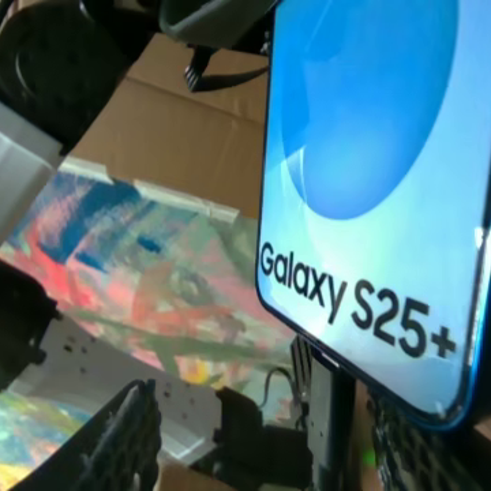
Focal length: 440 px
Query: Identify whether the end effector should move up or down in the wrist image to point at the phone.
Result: Up in the wrist-cam view.
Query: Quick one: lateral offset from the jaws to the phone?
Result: Something like 2.4 cm to the right.
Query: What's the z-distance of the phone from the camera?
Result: Looks like 6.5 cm.
